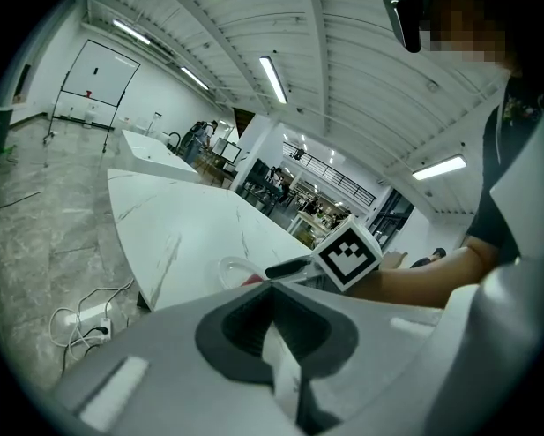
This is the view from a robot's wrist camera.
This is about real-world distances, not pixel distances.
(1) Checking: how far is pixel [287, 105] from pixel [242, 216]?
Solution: 13 ft
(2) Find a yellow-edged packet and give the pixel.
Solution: I don't see any yellow-edged packet in this image.
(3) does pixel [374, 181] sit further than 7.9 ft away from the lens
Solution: yep
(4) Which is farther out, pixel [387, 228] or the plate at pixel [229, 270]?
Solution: pixel [387, 228]
